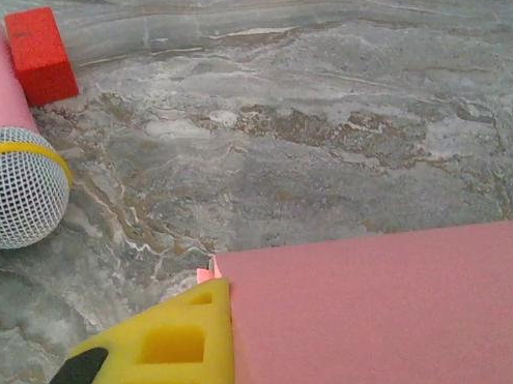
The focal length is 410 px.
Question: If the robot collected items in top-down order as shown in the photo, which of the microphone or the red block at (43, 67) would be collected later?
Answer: the microphone

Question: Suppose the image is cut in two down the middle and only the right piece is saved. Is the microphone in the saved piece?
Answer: no

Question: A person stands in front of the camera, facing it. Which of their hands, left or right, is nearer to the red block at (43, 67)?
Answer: right

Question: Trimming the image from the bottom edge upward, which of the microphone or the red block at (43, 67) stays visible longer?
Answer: the red block

